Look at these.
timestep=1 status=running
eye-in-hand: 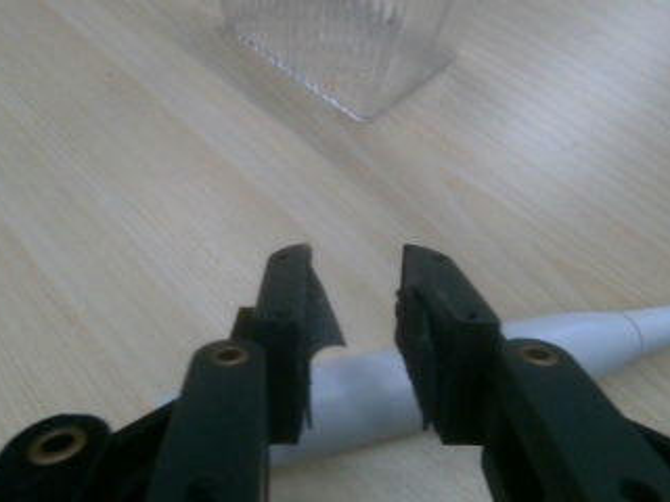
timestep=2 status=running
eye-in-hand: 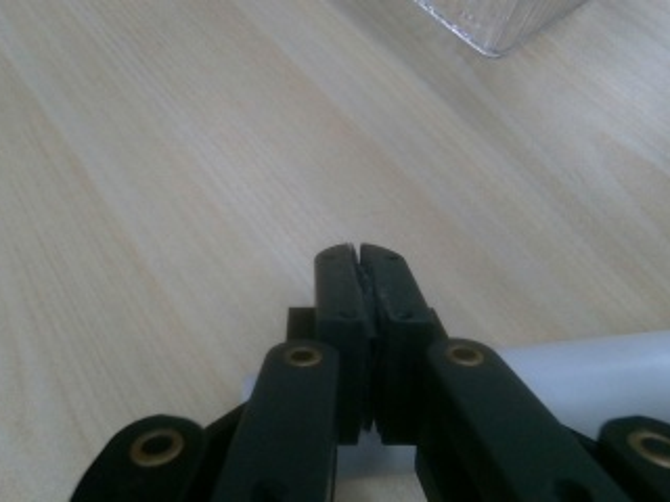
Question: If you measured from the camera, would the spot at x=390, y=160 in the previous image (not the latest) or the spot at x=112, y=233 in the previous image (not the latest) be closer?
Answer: Between the spot at x=390, y=160 in the previous image (not the latest) and the spot at x=112, y=233 in the previous image (not the latest), the lens is nearest to the spot at x=112, y=233 in the previous image (not the latest).

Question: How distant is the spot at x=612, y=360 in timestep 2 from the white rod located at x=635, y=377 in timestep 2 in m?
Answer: The distance from the white rod located at x=635, y=377 in timestep 2 to the spot at x=612, y=360 in timestep 2 is 0.005m.

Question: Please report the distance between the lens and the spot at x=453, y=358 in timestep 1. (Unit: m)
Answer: The camera is separated from the spot at x=453, y=358 in timestep 1 by 0.075m.

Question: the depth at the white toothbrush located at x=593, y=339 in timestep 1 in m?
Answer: The white toothbrush located at x=593, y=339 in timestep 1 sits 0.147m from the camera.

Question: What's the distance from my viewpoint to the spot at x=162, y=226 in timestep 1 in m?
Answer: The depth of the spot at x=162, y=226 in timestep 1 is 0.169m.

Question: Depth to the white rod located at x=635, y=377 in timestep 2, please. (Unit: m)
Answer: The range from the camera to the white rod located at x=635, y=377 in timestep 2 is 0.094m.

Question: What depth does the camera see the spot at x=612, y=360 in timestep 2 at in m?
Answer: The estimated depth of the spot at x=612, y=360 in timestep 2 from the camera is 0.096m.

